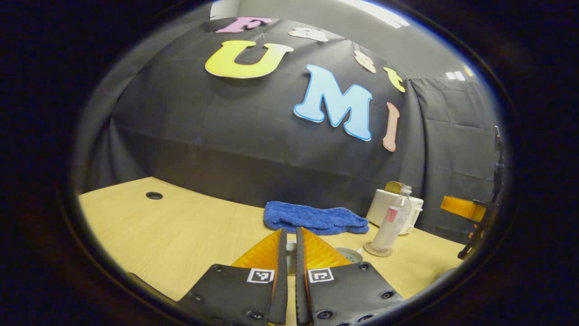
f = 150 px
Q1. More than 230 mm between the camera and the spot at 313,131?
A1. Yes.

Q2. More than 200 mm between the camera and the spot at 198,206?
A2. Yes.

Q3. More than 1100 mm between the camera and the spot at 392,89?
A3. No.

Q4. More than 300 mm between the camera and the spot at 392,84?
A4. Yes.

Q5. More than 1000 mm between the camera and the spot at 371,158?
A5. No.

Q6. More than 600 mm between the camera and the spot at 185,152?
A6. No.

